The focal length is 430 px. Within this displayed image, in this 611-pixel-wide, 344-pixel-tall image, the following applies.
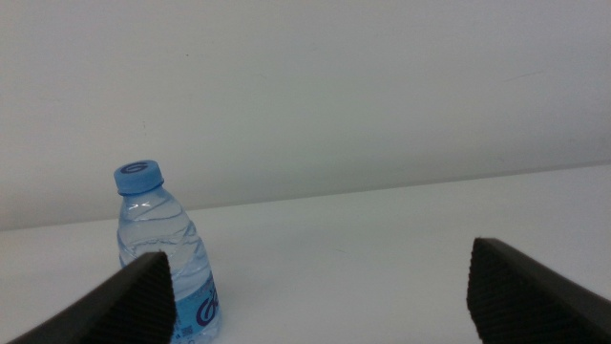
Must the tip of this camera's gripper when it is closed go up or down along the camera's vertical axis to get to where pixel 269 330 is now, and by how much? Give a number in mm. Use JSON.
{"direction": "down", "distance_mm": 105}

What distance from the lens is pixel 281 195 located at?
0.68 meters

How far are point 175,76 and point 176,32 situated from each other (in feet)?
0.20

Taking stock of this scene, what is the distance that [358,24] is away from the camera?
0.58m

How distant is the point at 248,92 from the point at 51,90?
0.27 metres

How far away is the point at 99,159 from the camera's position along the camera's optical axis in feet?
2.09

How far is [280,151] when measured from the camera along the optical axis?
2.129 feet

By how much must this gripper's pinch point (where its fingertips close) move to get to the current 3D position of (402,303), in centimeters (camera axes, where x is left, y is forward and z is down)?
(-8.8, 27.6, 8.6)

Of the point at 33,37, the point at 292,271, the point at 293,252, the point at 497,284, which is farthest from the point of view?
the point at 33,37

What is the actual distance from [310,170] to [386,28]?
0.23m

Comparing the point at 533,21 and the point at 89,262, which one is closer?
the point at 89,262

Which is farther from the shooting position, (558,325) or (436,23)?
(436,23)

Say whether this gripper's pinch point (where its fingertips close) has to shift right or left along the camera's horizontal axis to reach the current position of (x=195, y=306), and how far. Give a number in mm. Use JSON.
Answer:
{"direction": "left", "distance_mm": 89}

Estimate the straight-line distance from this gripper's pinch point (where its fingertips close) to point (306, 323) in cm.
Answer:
28.3

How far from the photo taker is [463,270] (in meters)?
0.43

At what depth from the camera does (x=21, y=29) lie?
56.1 cm

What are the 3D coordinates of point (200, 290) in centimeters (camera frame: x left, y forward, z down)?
(7.9, 34.5, 9.2)

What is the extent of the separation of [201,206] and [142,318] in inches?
23.03

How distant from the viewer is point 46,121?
2.005 feet

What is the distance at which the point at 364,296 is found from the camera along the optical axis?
16.10 inches

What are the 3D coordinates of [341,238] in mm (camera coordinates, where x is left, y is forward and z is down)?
(-50, 506, 75)

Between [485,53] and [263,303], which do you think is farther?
[485,53]

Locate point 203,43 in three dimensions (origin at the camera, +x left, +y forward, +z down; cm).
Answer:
(12.7, 58.0, -17.5)

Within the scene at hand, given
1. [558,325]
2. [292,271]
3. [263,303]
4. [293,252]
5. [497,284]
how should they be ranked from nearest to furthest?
[558,325], [497,284], [263,303], [292,271], [293,252]

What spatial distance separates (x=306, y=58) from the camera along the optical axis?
0.59 m

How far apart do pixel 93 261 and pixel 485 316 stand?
51.0 cm

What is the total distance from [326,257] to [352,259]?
30 millimetres
